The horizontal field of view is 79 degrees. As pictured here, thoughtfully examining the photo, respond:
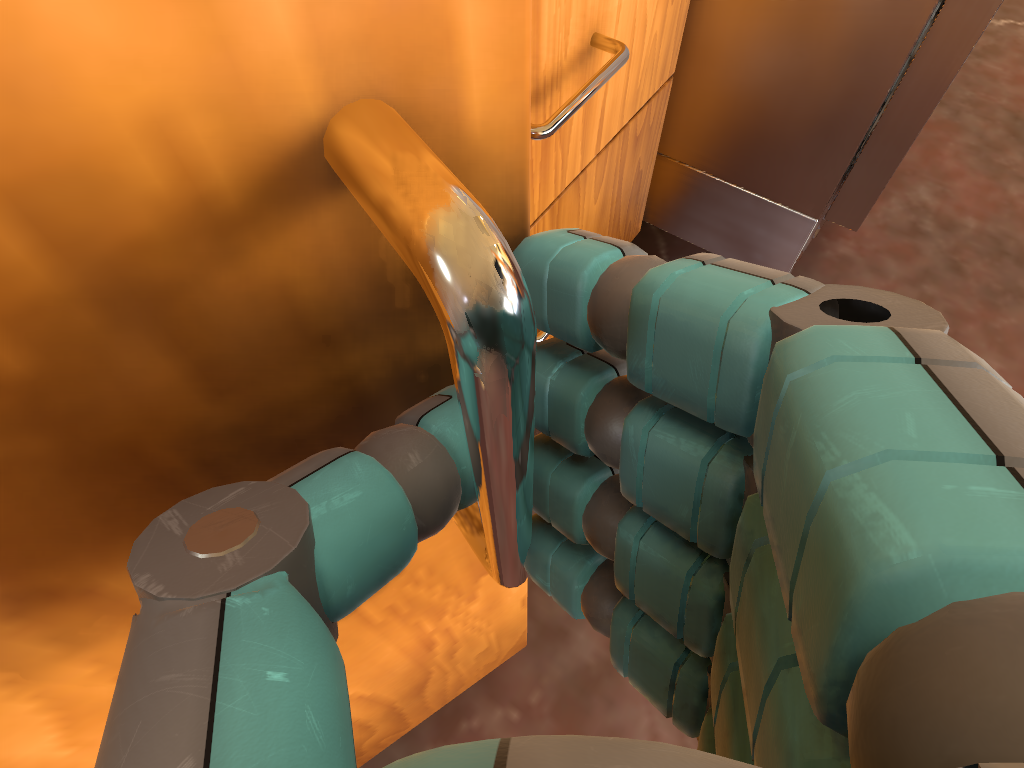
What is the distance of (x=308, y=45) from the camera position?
86 mm

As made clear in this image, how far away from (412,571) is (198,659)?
197 millimetres

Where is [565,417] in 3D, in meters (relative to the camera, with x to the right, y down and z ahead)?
(0.013, 0.008, 0.146)

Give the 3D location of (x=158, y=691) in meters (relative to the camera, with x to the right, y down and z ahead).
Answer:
(-0.048, 0.042, 0.085)

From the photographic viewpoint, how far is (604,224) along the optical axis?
2.832ft

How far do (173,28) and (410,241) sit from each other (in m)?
0.04

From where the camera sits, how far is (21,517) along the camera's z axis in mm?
120

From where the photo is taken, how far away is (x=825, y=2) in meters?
0.66

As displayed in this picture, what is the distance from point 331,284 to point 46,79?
2.18 inches

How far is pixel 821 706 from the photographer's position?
0.06 m

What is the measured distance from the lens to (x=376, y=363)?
0.15 metres

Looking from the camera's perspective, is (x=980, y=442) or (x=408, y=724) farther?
(x=408, y=724)

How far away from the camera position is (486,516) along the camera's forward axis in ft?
0.50

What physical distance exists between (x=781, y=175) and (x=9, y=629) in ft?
2.98

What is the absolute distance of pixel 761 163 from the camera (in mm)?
842

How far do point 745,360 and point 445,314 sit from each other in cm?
4.9

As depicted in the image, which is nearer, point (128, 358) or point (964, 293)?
point (128, 358)

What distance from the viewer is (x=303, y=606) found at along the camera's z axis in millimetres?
103

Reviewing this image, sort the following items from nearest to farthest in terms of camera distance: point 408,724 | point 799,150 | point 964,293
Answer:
1. point 408,724
2. point 799,150
3. point 964,293

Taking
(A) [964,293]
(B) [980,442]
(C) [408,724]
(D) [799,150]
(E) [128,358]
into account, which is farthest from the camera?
(A) [964,293]

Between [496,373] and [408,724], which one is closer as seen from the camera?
[496,373]

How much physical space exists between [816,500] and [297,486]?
0.321 ft

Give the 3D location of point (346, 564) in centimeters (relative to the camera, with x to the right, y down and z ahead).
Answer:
(-3.2, 3.5, 12.1)
